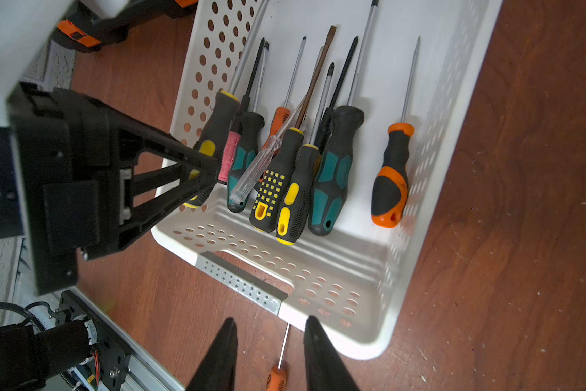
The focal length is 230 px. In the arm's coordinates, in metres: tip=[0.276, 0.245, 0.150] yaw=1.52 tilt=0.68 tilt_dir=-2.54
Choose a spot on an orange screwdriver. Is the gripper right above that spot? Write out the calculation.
Orange screwdriver: pixel (274, 388)
Spot straight below the gripper: (333, 263)
Offset right in the picture ≈ -0.056 m
Offset up in the picture ≈ -0.116 m
Picture right, in the arm's axes = (cos(yaw), sin(yaw)) = (cos(1.52), sin(1.52)) = (0.051, 0.999)
Picture up, in the arm's axes = (-sin(yaw), cos(yaw)) = (-0.999, 0.051)
Move = offset right × picture right + offset up × picture up = -0.056 × (0.051, 0.999) + (-0.116) × (-0.999, 0.051) = (0.113, -0.062) m
Goal = tip + move = (0.276, 0.245) + (0.113, -0.062) = (0.389, 0.183) m
Distance to move = √(0.113² + (-0.062)²) = 0.129 m
Lined up (within 0.02 m)? 0.129 ≥ 0.02, so no
